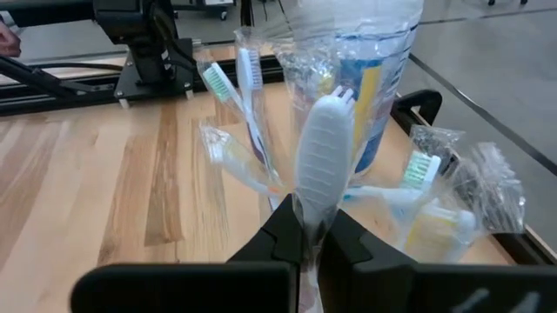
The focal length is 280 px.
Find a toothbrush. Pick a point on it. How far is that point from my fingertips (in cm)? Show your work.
Where the fingertips would meet: pixel (305, 205), depth ≈ 10.9 cm
Toothbrush: pixel (324, 153), depth ≈ 7.8 cm
Forward = object depth - fingertip depth = 7.8 - 10.9 = -3.1 cm
Right of the fingertips ≈ 0.2 cm
Down from the fingertips ≈ -2.0 cm
Total distance = √(forward² + right² + down²) = √((-3.1)² + 0.2² + (-2.0)²) = 3.7 cm
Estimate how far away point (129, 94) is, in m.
0.455
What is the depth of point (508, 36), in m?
2.795
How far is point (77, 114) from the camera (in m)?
0.456
